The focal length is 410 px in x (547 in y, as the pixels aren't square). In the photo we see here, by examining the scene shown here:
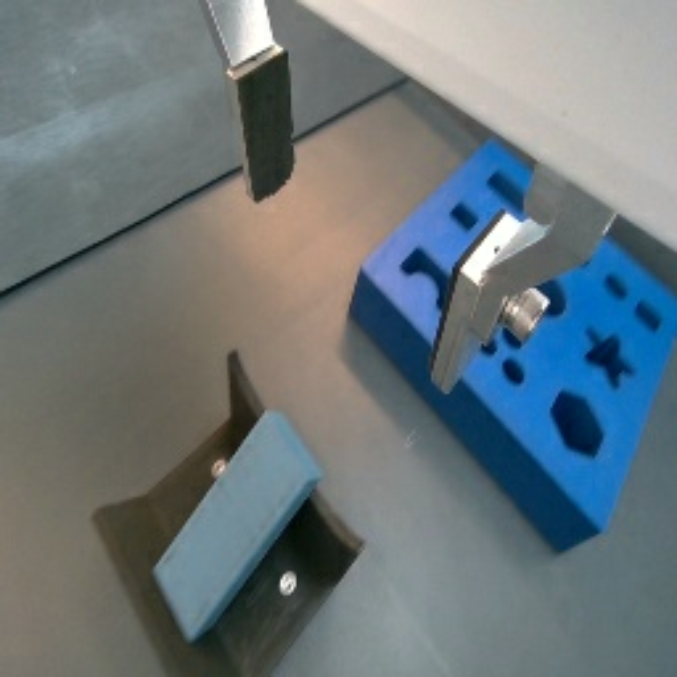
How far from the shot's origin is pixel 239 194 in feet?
1.398

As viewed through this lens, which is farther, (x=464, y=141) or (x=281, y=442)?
(x=464, y=141)

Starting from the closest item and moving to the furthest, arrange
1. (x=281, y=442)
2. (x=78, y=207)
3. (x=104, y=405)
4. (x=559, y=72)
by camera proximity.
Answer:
1. (x=559, y=72)
2. (x=281, y=442)
3. (x=104, y=405)
4. (x=78, y=207)

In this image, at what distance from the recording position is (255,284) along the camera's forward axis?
1.249ft

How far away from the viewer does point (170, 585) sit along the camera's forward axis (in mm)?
239

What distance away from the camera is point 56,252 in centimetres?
34.6

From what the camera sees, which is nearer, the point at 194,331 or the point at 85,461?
the point at 85,461

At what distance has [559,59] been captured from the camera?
0.060 meters

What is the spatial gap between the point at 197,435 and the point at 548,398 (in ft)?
0.893

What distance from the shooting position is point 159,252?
14.83 inches

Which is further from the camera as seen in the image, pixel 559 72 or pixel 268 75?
pixel 268 75

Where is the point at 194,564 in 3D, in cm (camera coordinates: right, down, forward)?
(-7.9, 9.8, 23.7)

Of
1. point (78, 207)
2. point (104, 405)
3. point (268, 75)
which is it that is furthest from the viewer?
point (78, 207)

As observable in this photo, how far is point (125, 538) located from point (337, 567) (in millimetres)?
130

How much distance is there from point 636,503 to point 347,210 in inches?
13.21

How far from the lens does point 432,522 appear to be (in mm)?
315

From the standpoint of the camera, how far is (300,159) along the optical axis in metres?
0.464

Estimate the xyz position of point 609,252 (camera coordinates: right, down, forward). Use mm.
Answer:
(280, -65, 411)

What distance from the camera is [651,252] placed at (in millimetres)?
443

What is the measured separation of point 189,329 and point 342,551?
0.194m

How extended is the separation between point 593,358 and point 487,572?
17.5cm

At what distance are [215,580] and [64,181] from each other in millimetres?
282

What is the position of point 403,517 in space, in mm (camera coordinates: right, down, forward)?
(55, 102, 312)
